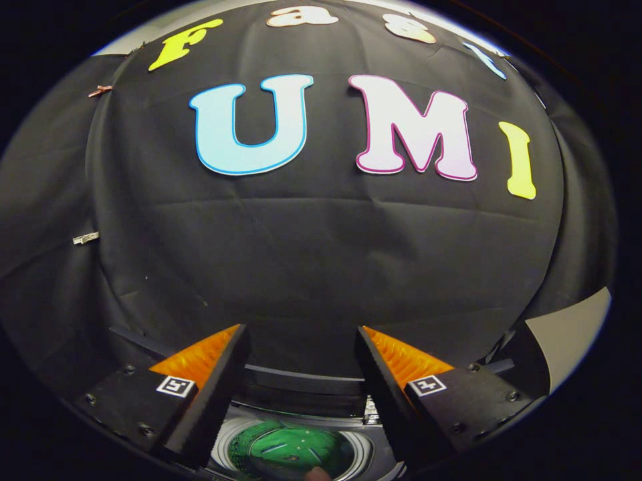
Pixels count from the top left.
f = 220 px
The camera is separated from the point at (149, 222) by 19.9 in.
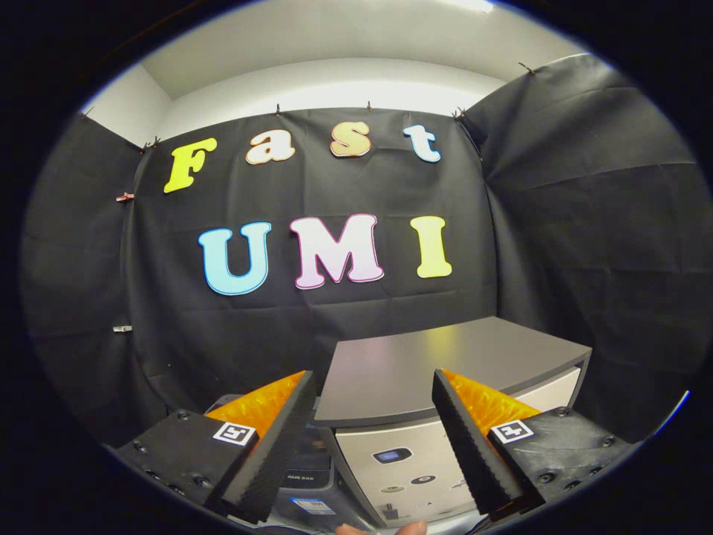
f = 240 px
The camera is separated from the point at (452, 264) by 38.9 in.
